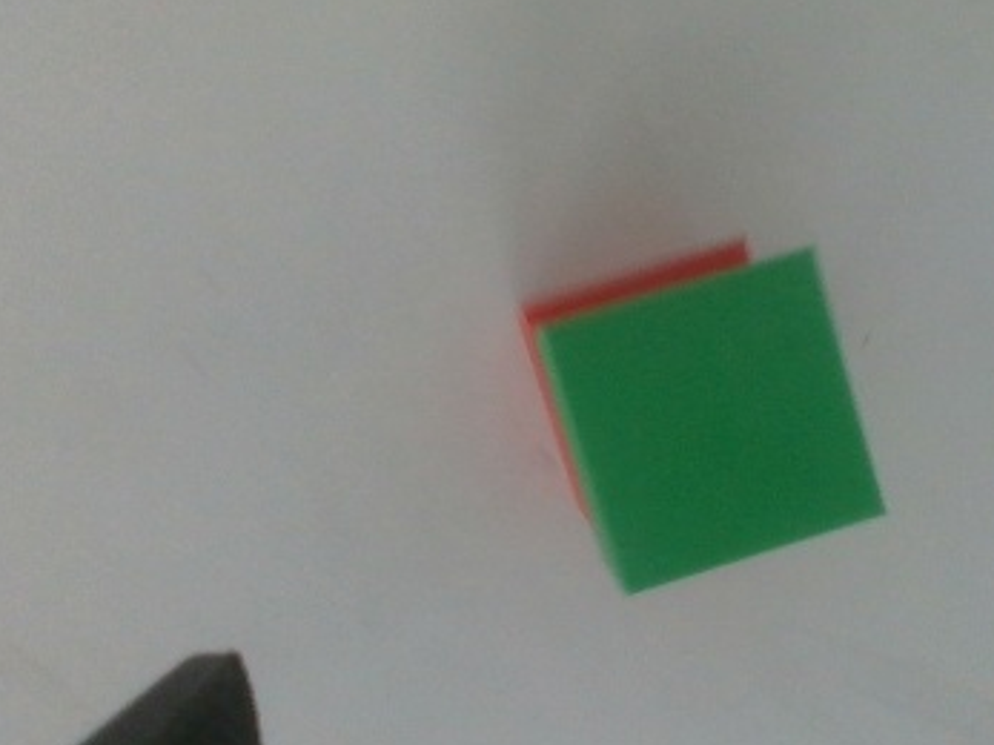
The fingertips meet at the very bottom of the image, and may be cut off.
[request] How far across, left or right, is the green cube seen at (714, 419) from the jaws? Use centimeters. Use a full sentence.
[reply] With respect to the gripper tips, the lateral displacement of the green cube seen at (714, 419) is 1.1 centimeters right.
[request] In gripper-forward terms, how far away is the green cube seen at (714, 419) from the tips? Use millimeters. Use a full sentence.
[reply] Only counting the approach direction, the green cube seen at (714, 419) is forward of the fingertip plane by 109 millimeters.
